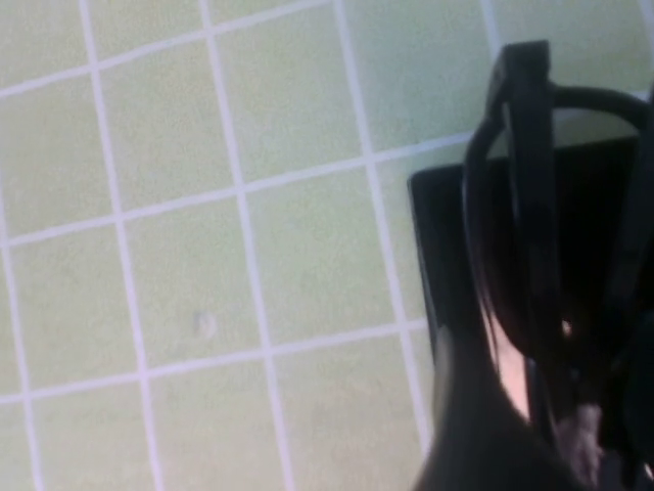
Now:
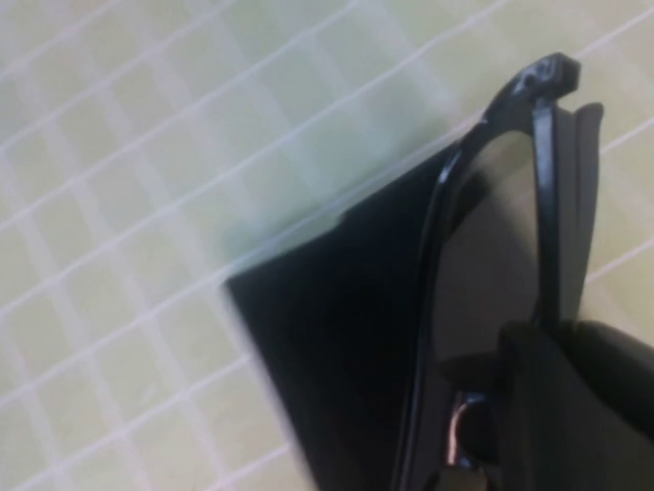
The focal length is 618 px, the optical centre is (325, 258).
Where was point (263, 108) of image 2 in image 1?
out of view
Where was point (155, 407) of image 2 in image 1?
[221, 349]
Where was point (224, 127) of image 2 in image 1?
out of view
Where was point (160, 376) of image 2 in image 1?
[242, 302]
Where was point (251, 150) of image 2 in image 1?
out of view
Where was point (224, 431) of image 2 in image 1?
[329, 431]
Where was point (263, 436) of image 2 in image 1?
[395, 464]
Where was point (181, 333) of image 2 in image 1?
[295, 241]
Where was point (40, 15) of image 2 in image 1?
out of view
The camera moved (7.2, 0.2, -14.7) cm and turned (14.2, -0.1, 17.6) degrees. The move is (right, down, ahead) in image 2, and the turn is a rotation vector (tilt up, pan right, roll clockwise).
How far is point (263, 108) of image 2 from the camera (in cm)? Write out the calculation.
Same point in image 1: out of view, so can't triangulate
Estimated depth ≈ 34.1 cm
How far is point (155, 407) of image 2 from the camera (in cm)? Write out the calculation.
Same point in image 1: (221, 349)
Lens distortion: small
Corrected for the turn = (221, 349) rotated by (-14.2, 0.1, -17.6) degrees = (274, 543)
Shift in y = 543 - 407 = 136 px
Pixels from centre = 543 - 258 = 285 px
Depth = (focal length · move down - pixels from centre · move ahead) / shift = (618 · 0.2 - 285 · (-14.7)) / 136 = (123.6 - (-4189.5)) / 136 = 4313.1 / 136 = 31.7 cm
